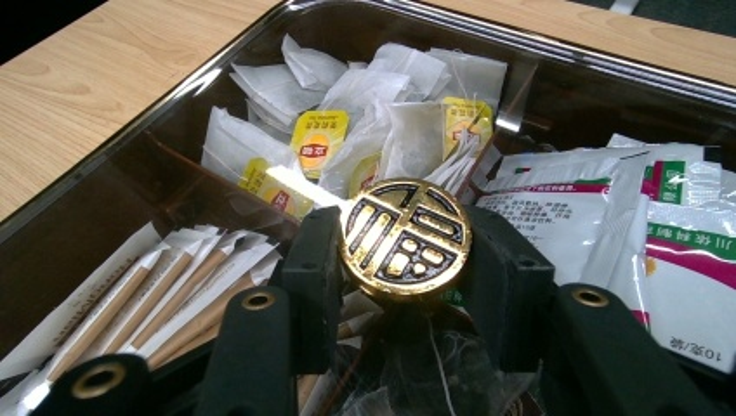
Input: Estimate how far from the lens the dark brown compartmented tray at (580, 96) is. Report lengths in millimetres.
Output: Depth: 170 mm.
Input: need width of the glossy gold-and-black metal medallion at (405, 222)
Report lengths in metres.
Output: Close to 0.028 m.
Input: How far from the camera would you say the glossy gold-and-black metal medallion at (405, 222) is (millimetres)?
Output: 84 mm or so.
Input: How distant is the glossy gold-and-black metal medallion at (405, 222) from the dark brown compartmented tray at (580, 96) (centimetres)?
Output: Approximately 13.4 cm.
